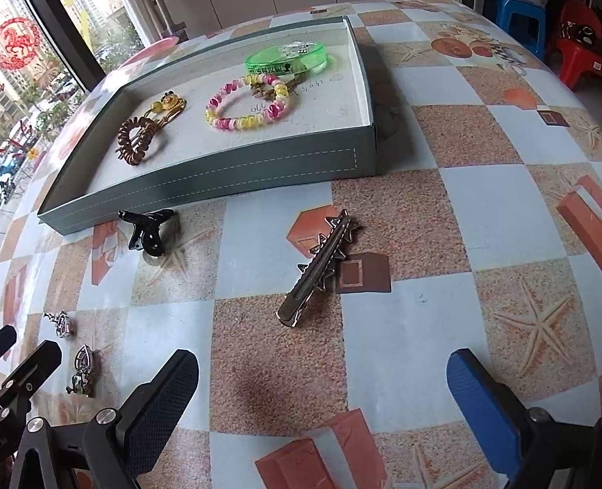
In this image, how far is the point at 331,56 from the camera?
248mm

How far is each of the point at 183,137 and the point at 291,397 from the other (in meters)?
0.21

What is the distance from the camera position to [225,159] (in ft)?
0.50

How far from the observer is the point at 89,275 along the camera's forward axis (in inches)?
7.21

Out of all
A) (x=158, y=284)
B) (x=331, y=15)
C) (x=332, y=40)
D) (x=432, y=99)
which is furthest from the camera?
(x=331, y=15)

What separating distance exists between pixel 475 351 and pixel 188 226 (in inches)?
6.77

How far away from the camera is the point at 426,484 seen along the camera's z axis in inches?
3.19

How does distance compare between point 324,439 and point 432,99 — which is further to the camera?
point 432,99

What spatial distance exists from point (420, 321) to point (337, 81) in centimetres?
19.9

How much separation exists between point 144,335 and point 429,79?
280 mm

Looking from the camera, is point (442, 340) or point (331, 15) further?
point (331, 15)

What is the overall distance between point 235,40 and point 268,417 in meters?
0.34

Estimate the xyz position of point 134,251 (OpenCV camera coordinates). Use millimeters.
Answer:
(-115, 3, 180)

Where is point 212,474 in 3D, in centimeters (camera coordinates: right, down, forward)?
(-4.3, 10.4, 10.1)

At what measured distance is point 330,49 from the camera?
0.851 feet

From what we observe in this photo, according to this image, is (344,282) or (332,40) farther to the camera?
(332,40)

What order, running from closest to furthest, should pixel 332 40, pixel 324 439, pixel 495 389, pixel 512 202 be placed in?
pixel 495 389 < pixel 324 439 < pixel 512 202 < pixel 332 40

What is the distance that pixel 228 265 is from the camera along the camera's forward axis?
0.15 meters

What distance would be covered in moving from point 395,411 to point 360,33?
364 millimetres

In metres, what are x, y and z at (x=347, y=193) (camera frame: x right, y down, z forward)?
(0.026, -0.029, 0.160)

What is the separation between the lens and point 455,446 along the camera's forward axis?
0.283ft

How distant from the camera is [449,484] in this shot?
78mm

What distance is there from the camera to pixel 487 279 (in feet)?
0.39
